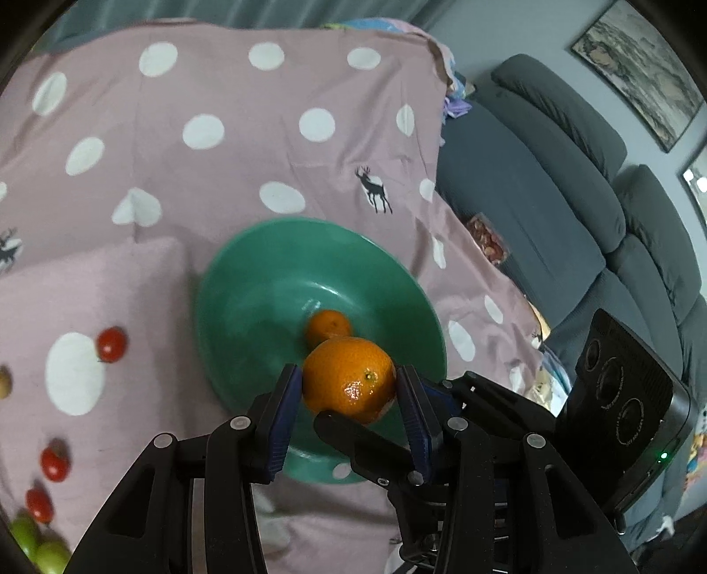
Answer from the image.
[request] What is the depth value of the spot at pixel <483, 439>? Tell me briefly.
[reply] 6.9 cm.
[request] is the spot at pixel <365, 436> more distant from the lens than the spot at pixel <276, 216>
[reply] No.
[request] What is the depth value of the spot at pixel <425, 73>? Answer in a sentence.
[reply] The camera is 41.7 cm from the spot at pixel <425, 73>.
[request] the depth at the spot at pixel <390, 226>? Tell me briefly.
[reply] 46.8 cm or so.
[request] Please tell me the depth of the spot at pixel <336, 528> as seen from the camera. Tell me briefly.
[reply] Roughly 15.3 cm from the viewpoint.
